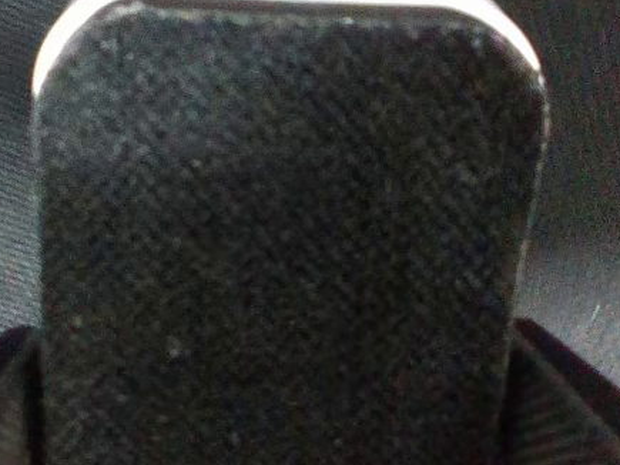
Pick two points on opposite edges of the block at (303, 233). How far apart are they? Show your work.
True size ≈ 5.3 cm
Endpoints: (39, 233), (525, 233)
Apparent size = 525 - 39 = 486 px
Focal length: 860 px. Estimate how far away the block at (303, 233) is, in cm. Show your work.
Distance from the camera = focal length * true size / apparent size = 860 * 5.3 / 486 = 9.4 cm
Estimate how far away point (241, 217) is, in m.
0.095
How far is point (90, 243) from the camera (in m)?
0.095
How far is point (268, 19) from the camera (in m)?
0.089
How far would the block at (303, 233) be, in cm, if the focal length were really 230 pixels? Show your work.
Distance from the camera = focal length * true size / apparent size = 230 * 5.3 / 486 = 2.5 cm
